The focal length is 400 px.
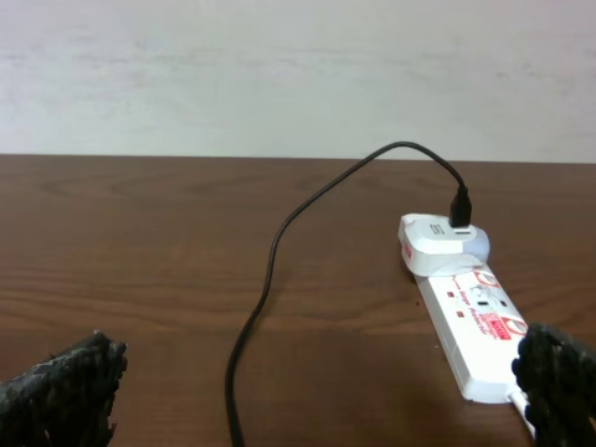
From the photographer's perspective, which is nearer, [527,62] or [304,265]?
[304,265]

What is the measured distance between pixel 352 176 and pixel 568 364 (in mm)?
501

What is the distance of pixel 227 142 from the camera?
1.989ft

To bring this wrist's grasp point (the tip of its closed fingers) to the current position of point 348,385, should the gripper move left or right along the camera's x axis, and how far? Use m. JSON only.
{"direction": "right", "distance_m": 0.033}

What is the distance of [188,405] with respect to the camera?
0.264 metres

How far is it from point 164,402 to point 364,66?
0.477 meters

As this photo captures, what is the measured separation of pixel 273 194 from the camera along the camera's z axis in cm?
51.8

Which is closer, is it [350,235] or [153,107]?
[350,235]

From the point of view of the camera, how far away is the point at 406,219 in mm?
371

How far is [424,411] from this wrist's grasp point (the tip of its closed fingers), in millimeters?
204

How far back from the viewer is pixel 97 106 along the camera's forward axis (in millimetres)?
576

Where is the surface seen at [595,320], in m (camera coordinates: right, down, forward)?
(0.252, 0.082, 0.332)

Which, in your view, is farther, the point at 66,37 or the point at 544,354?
the point at 66,37

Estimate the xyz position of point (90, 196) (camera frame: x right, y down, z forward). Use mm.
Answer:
(-258, -33, 505)

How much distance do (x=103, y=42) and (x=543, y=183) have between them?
0.635 meters

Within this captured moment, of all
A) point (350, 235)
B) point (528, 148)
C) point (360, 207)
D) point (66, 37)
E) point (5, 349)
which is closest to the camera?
point (5, 349)

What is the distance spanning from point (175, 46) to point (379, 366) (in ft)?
1.554

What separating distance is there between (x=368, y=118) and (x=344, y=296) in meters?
0.328

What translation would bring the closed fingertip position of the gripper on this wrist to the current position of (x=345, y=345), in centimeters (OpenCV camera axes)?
(3.5, 5.9, 21.2)

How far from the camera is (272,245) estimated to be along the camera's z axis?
390 mm

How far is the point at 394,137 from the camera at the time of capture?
1.992 ft

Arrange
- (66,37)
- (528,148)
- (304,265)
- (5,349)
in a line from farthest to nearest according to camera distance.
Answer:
(528,148)
(66,37)
(304,265)
(5,349)

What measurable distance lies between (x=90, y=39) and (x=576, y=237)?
647 millimetres

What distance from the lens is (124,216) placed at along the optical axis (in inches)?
18.31

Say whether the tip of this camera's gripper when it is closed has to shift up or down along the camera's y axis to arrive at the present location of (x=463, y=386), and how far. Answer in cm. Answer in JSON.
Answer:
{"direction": "down", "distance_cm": 7.4}

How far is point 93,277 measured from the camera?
374mm

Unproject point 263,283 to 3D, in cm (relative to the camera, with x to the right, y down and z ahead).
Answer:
(-3.1, 5.5, 37.0)
